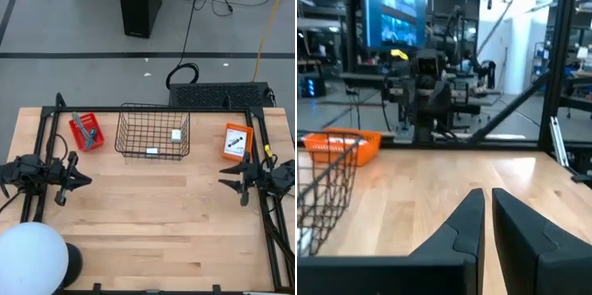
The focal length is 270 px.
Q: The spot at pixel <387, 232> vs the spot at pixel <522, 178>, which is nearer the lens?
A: The spot at pixel <387, 232>
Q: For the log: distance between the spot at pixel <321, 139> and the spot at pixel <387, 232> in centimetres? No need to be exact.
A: About 36 centimeters
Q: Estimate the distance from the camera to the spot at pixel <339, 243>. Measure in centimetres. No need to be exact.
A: About 36 centimeters
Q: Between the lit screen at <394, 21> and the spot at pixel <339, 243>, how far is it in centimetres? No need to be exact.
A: About 128 centimeters
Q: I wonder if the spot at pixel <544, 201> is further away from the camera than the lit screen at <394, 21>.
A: No
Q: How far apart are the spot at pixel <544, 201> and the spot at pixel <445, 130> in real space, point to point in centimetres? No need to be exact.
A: About 37 centimeters
